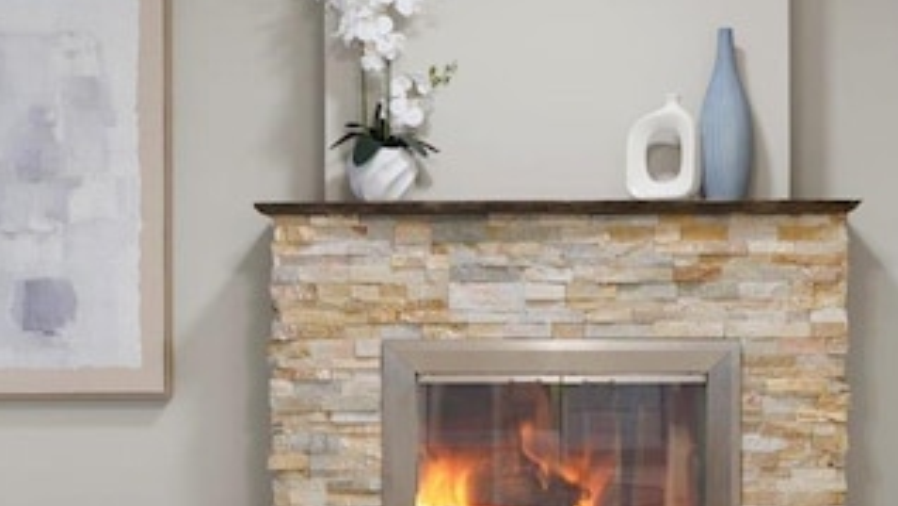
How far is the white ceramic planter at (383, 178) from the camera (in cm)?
479.7
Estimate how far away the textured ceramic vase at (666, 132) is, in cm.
482.8
